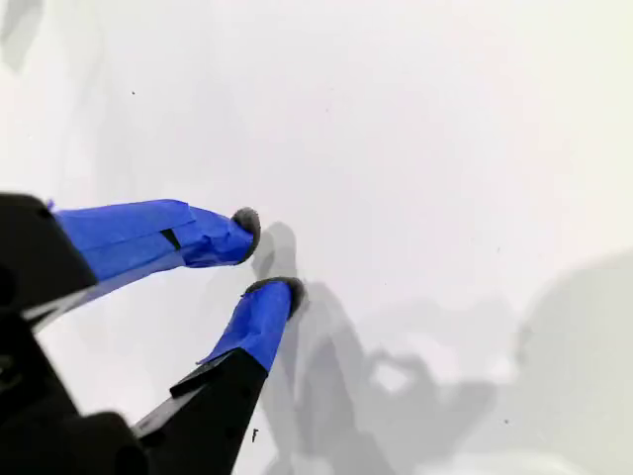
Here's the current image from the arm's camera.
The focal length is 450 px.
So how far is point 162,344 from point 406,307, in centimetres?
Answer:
~9.9 cm
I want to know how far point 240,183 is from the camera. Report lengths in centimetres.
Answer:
~16.3 cm
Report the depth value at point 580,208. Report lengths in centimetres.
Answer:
~10.7 cm
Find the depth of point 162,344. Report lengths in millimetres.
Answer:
~174 mm
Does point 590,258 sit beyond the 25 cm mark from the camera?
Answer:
no
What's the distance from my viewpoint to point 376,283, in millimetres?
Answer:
~134 mm
